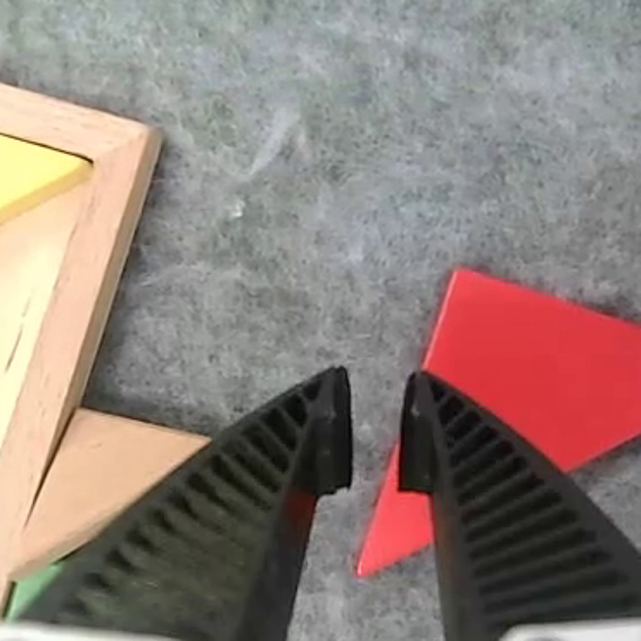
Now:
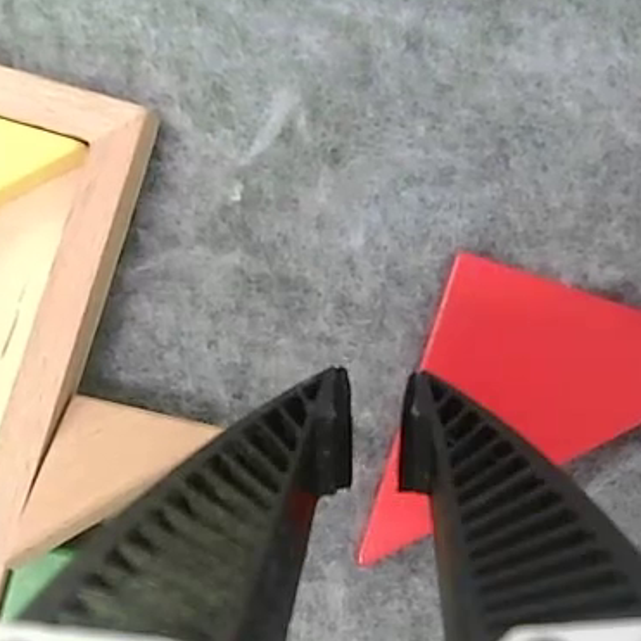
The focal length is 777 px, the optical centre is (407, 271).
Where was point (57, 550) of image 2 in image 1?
[60, 561]
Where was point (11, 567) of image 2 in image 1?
[14, 579]
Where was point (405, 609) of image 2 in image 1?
[403, 620]
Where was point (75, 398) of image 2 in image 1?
[78, 411]
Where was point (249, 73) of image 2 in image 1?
[250, 92]
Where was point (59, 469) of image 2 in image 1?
[62, 481]
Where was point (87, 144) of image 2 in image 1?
[91, 161]
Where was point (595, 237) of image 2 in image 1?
[589, 252]
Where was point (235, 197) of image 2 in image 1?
[236, 213]
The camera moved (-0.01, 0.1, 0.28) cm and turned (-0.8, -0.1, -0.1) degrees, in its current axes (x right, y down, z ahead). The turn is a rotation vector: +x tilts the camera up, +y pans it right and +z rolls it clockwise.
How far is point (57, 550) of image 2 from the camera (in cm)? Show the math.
Match in image 1: (60, 561)
Lens distortion: small
Corrected for the turn = (60, 561) rotated by (0.8, 0.1, 0.1) degrees = (63, 548)
Parallax in x = 63 - 57 = 6 px, too small to triangulate
Depth ~ 16.1 cm
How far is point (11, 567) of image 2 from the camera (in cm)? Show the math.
Match in image 1: (14, 579)
Lens distortion: small
Corrected for the turn = (14, 579) rotated by (0.8, 0.1, 0.1) degrees = (17, 566)
Parallax in x = 17 - 11 = 6 px, too small to triangulate
Depth ~ 15.6 cm
